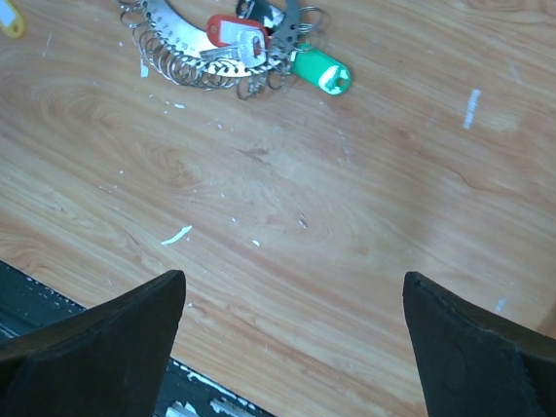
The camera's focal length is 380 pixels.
Work out how long the green tag at pixel <318, 68> is.
=> 0.043 metres
Width of the green tag at pixel <318, 68> please.
=> 0.021 metres
Who's closer to the camera, the yellow tag at pixel <16, 26> or the green tag at pixel <318, 68>?
=> the green tag
